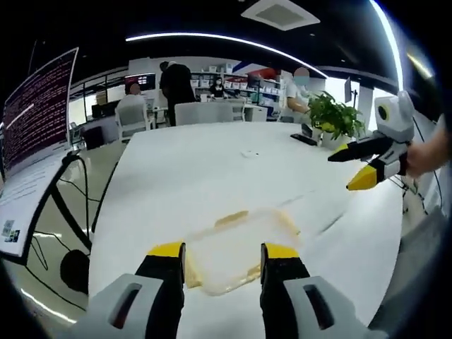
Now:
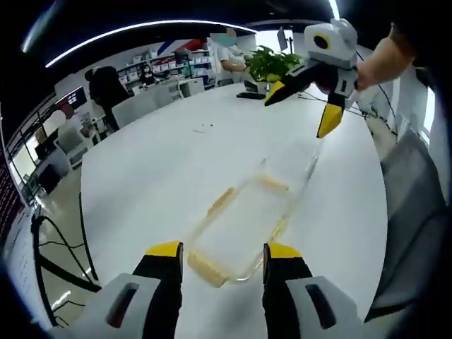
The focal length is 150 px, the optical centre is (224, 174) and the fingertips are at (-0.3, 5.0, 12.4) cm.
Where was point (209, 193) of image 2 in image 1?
[226, 208]
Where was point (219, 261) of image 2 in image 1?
[203, 267]
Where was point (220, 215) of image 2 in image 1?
[224, 231]
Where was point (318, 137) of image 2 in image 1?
[348, 188]
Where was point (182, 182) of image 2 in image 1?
[208, 191]
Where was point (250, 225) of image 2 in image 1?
[247, 250]
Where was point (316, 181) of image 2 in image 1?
[328, 236]
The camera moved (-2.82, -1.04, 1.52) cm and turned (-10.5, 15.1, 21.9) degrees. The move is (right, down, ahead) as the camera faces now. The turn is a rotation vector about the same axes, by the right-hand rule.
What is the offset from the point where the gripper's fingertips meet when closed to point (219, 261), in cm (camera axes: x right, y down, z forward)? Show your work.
Same point in image 1: (203, 267)
Lens distortion: too large to triangulate
Depth ≈ 18.1 cm
Right of the camera ≈ -0.7 cm
Down from the camera ≈ 12.0 cm
From the fingertips = (right, down, depth) − fingertips = (-0.7, 12.0, 18.1) − (-0.3, 5.0, 12.4) = (-0.4, 7.0, 5.7) cm
Between the fingers? no
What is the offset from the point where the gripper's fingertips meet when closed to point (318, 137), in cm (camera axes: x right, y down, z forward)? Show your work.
Same point in image 1: (348, 188)
Lens distortion: too large to triangulate
Depth ≈ 14.7 cm
Right of the camera ≈ 11.2 cm
Down from the camera ≈ -4.4 cm
From the fingertips = (right, down, depth) − fingertips = (11.2, -4.4, 14.7) − (-0.3, 5.0, 12.4) = (11.5, -9.4, 2.3) cm
Between the fingers? no
